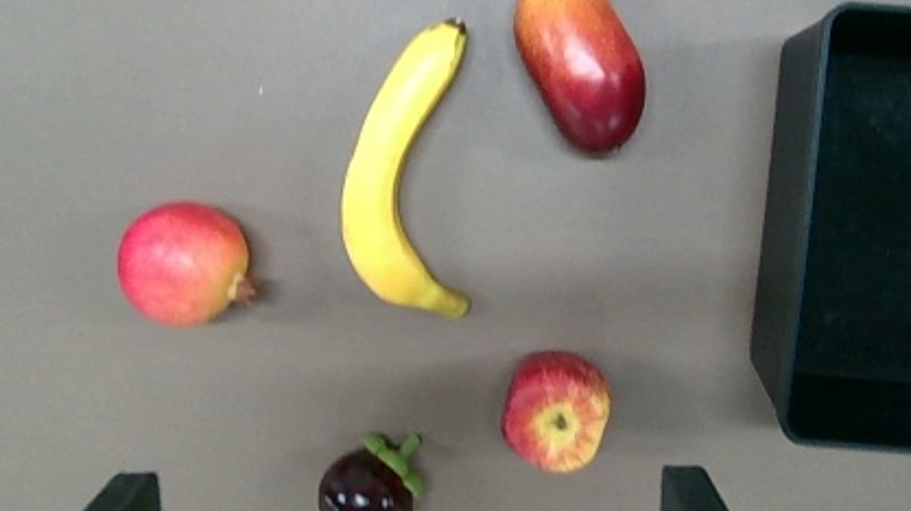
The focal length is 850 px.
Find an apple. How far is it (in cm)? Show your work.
Position in the image: (555, 409)
Edge pixels: (539, 467), (574, 354)
Apparent size = √((574 − 539)² + (467 − 354)²) = 118 px
Actual size ≈ 7.0 cm
Depth = focal length × actual size / apparent size = 850 × 7.0 / 118 = 50.4 cm
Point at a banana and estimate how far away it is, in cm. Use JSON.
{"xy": [387, 171], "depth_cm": 52.3}
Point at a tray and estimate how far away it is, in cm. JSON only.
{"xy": [789, 208], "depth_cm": 48.5}
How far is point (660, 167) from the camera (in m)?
0.550
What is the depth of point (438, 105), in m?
0.552
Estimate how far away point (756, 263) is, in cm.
55.3
